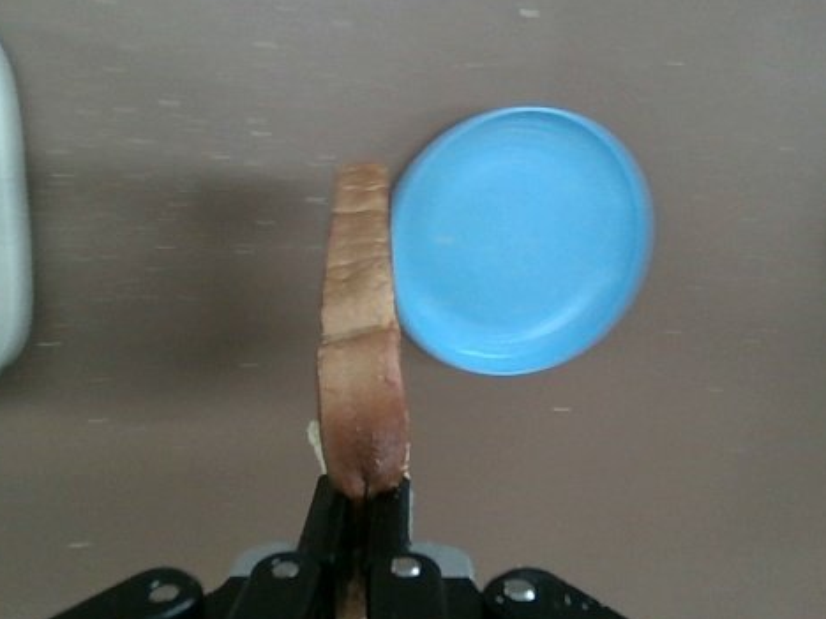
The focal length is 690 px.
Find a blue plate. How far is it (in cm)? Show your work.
Position in the image: (523, 217)
Endpoints: (522, 108), (522, 372)
Size in pixels = 372 - 108 = 264 px
Physical size: about 19.6 cm
Depth = focal length * physical size / size in pixels = 690 * 19.6 / 264 = 51.2 cm
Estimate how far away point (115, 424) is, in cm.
47.6
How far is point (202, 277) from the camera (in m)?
0.462
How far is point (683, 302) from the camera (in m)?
0.563
